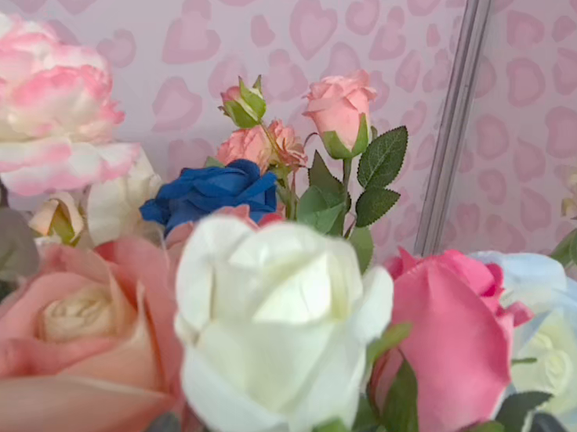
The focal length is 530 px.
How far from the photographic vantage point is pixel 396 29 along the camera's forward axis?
2.412ft

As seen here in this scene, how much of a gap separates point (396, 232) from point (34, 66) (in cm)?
83.5

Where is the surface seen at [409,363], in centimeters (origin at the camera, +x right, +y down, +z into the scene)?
(3.6, 3.9, 15.7)

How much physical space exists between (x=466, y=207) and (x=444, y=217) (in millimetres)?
52

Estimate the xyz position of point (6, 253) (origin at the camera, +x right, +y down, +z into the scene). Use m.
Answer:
(-0.078, 0.008, 0.161)

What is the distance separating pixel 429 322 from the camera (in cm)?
15.4

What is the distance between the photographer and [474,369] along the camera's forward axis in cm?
15.0

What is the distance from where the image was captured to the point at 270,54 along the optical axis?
0.66 meters

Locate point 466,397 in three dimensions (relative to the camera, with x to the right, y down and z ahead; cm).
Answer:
(5.1, 4.7, 15.1)

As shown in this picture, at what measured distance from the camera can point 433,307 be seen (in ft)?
0.51

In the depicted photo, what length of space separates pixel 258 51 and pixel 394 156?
303mm

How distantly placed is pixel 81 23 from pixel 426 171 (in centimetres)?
59.3

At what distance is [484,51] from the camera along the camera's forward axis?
809 millimetres

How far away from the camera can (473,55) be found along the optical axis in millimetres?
804

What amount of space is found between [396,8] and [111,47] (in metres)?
0.39

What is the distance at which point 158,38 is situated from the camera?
0.58 metres

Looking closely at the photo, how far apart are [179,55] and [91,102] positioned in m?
0.47

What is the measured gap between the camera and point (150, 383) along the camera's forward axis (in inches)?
5.11
